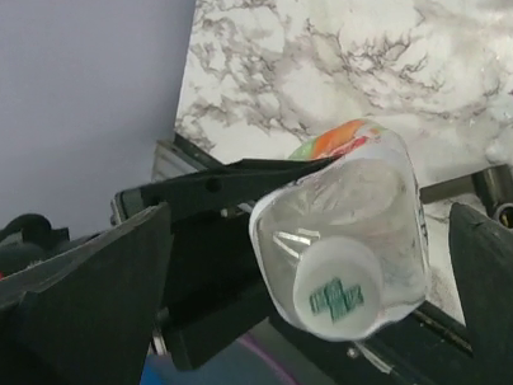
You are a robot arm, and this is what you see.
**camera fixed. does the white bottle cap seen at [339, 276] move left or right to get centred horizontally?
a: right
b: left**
b

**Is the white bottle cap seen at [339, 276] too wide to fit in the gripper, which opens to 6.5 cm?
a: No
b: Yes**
a

